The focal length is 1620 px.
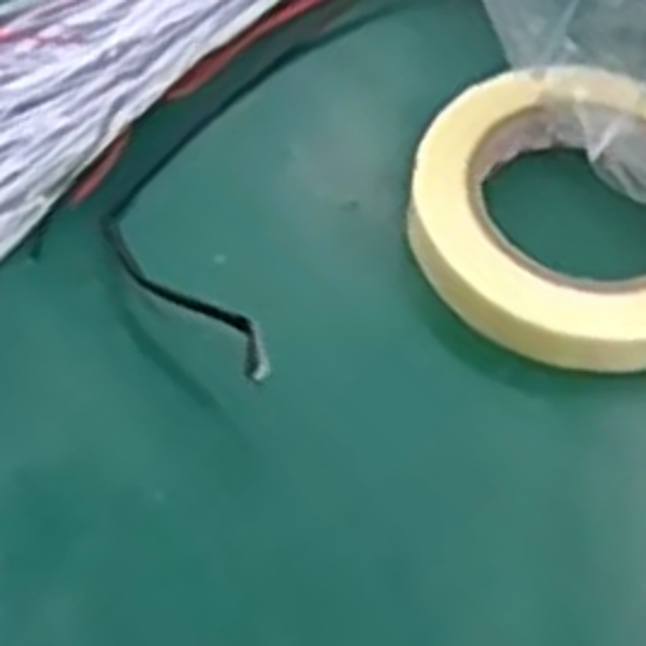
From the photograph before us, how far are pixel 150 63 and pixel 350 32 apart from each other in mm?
89

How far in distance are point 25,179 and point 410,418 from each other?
0.15 meters

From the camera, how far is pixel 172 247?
0.55 metres

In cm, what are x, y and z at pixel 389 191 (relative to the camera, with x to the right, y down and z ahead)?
(2.4, -4.7, 58.4)

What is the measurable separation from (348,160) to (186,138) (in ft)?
0.19

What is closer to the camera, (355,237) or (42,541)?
(42,541)

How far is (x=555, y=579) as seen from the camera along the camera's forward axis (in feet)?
1.63

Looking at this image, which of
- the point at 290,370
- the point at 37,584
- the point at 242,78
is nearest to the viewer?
the point at 37,584

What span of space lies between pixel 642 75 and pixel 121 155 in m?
0.18

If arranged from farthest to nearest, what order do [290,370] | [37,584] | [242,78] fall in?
[242,78]
[290,370]
[37,584]

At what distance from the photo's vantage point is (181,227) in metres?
0.56

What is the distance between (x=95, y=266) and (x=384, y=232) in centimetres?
10.2

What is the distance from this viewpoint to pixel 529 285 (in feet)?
1.76

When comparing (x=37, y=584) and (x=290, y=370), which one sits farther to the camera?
(x=290, y=370)

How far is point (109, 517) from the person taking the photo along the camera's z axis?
49.9 centimetres

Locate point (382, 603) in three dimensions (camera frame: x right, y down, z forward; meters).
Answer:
(0.017, 0.082, 0.487)

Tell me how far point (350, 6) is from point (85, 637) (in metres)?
0.27

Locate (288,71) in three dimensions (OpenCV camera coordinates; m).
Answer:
(-0.013, -0.095, 0.605)

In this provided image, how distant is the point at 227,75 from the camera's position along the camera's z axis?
599 mm

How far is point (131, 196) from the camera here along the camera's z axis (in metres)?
0.56

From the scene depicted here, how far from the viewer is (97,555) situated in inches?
19.35

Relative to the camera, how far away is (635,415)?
53.7cm
